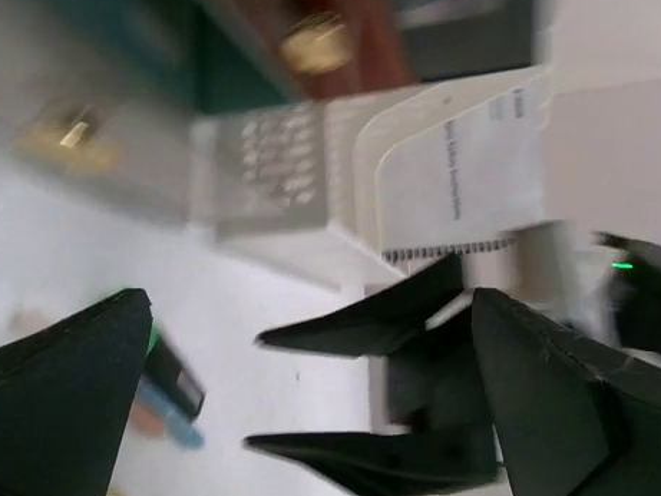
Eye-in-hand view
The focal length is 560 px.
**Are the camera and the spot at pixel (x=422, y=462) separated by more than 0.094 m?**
Yep.

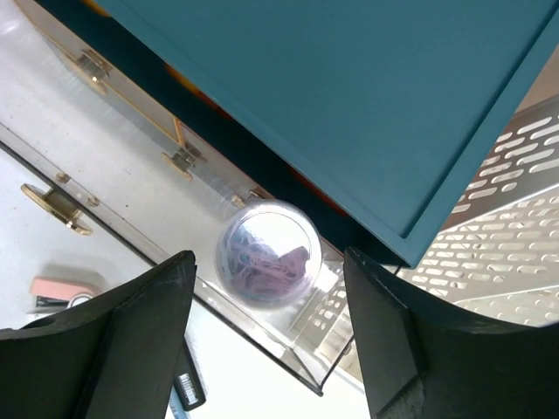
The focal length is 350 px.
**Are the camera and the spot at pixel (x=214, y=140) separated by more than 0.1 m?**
Yep.

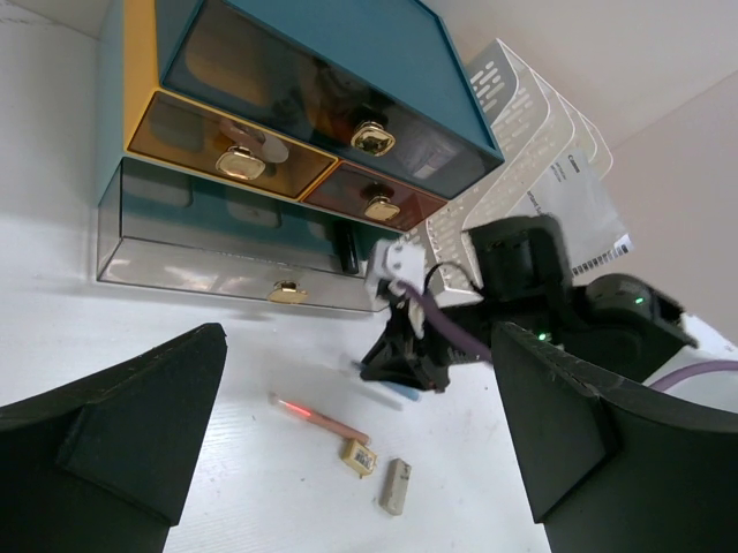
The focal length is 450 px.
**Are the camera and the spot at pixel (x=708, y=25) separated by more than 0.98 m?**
Nope.

